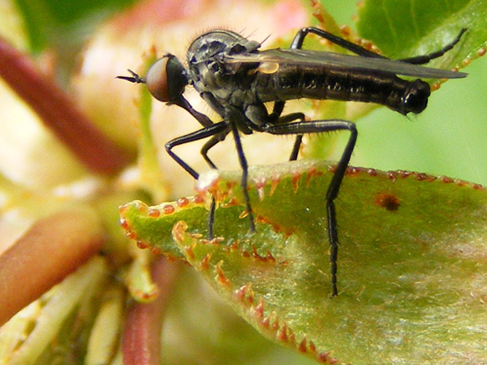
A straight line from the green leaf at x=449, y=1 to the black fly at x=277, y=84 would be 0.8 centimeters long.
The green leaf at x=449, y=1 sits 3.1 centimeters from the camera.
